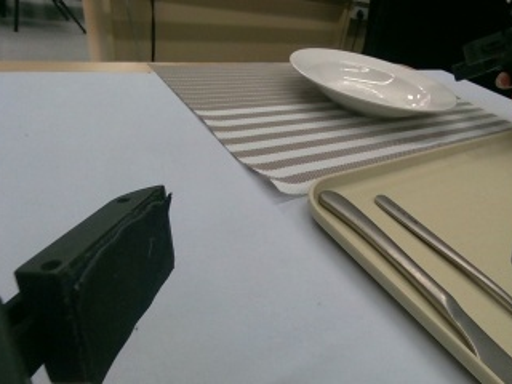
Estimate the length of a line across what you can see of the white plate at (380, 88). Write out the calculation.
Real size ~ 18.5 cm
Edge pixels: (291, 64), (446, 108)
Size in pixels = sqrt((446 - 291)**2 + (108 - 64)**2) = 161 px
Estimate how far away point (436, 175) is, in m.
0.32
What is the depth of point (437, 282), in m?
0.19
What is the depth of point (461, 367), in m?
0.16
